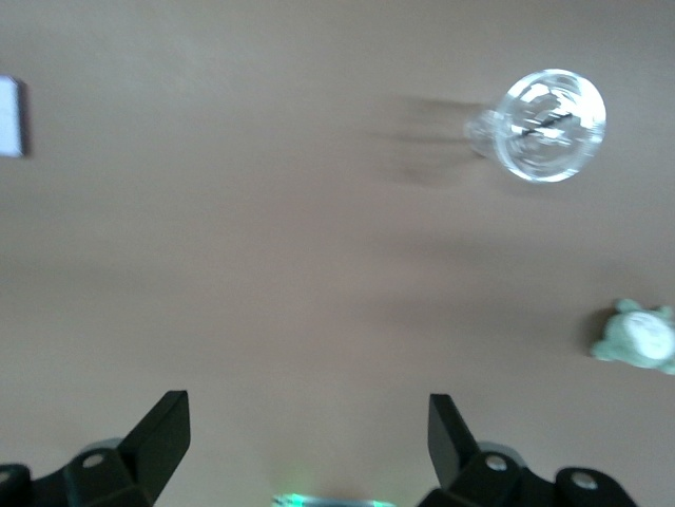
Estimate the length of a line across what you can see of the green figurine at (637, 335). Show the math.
Actual size ~ 7.7 cm
Edge pixels: (631, 364), (643, 308)
Size in the image = sqrt((643 - 631)**2 + (364 - 308)**2) = 57 px
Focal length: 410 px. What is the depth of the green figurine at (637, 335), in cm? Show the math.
Depth = focal length * actual size / size in the image = 410 * 7.7 / 57 = 55.4 cm
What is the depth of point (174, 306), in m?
0.551
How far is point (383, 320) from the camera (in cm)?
56.8
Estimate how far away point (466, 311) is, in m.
0.569
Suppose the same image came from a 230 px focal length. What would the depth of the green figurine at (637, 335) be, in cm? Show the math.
Depth = focal length * actual size / size in the image = 230 * 7.7 / 57 = 31.1 cm
